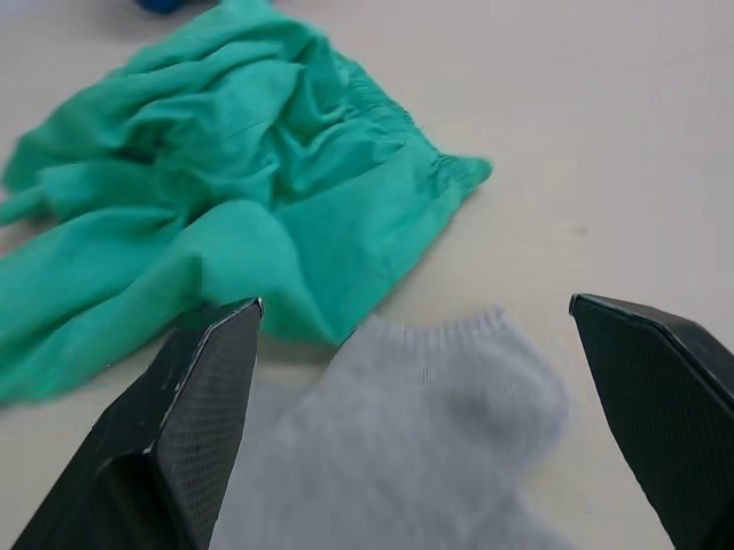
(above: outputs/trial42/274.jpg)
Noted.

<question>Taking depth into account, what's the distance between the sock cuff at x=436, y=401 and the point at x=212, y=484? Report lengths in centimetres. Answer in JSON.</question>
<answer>{"value_cm": 11.1}</answer>
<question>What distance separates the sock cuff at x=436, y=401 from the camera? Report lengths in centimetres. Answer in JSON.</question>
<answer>{"value_cm": 16.8}</answer>
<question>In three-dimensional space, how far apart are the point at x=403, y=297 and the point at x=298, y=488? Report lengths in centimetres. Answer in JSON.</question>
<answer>{"value_cm": 8.8}</answer>
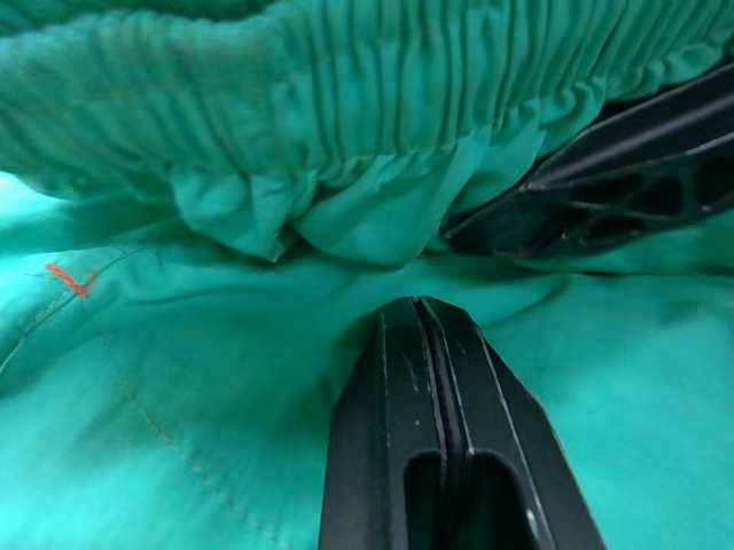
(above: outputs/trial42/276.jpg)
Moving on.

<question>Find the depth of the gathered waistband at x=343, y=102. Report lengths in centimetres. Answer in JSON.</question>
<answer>{"value_cm": 6.2}</answer>
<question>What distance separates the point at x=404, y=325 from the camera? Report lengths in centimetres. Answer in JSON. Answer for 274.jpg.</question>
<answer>{"value_cm": 19.1}</answer>
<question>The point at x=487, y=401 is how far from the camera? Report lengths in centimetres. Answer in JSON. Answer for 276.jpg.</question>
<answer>{"value_cm": 6.3}</answer>
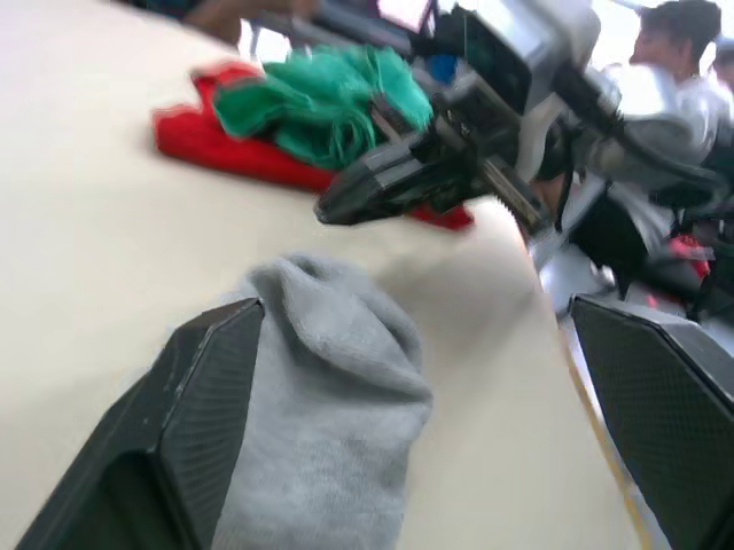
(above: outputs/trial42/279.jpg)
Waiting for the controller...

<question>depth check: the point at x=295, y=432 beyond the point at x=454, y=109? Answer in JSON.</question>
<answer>{"value": false}</answer>
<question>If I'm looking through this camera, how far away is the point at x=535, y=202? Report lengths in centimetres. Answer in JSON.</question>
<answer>{"value_cm": 20.6}</answer>
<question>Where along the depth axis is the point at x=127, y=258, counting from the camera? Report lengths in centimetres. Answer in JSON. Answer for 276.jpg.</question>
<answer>{"value_cm": 9.8}</answer>
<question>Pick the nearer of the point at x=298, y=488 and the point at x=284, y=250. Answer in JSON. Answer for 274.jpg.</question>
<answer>{"value": "point at x=298, y=488"}</answer>
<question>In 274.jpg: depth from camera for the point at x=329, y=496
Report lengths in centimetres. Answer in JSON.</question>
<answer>{"value_cm": 15.0}</answer>
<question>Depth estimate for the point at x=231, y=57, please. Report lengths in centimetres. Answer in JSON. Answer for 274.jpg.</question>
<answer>{"value_cm": 24.0}</answer>
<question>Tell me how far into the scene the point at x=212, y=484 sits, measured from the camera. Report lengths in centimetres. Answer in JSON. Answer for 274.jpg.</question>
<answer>{"value_cm": 7.0}</answer>
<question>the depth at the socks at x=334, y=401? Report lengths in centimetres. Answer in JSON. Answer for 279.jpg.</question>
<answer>{"value_cm": 13.4}</answer>
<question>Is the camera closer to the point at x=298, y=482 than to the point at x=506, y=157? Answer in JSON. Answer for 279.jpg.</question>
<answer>{"value": true}</answer>
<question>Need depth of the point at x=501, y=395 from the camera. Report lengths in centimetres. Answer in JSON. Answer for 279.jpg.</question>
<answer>{"value_cm": 22.4}</answer>
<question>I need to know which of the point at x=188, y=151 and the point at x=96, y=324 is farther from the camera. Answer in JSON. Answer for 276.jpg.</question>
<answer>{"value": "point at x=96, y=324"}</answer>
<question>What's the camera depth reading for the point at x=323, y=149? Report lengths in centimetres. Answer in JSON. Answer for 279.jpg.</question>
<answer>{"value_cm": 33.3}</answer>
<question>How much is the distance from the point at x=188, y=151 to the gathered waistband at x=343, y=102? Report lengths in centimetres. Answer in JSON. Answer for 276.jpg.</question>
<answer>{"value_cm": 2.3}</answer>
